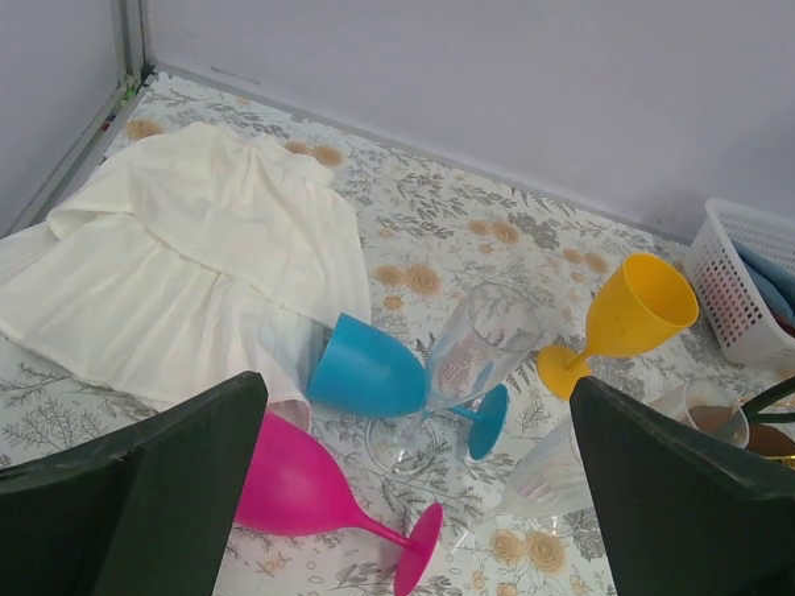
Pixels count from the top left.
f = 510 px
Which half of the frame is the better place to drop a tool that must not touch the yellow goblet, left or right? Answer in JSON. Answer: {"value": "left"}
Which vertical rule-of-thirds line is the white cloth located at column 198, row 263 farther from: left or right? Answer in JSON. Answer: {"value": "right"}
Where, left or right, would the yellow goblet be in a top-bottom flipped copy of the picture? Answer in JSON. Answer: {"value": "right"}
